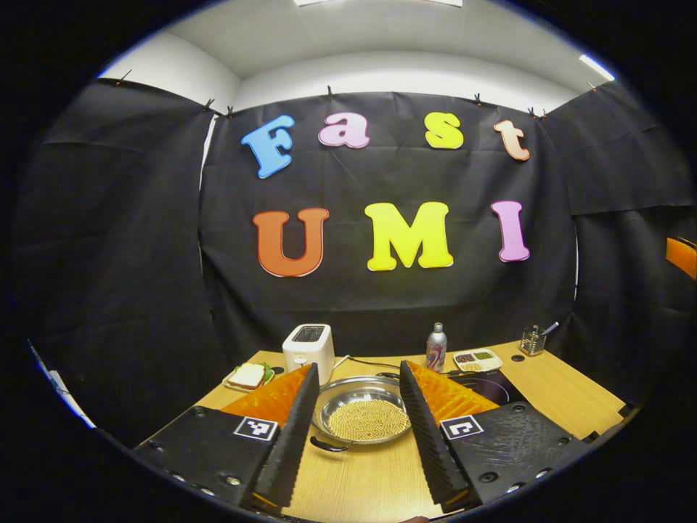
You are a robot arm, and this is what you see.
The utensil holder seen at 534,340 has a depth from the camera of 0.58 meters.
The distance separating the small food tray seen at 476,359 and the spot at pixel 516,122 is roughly 1.38 meters.
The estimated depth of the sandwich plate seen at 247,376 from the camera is 0.57 meters.
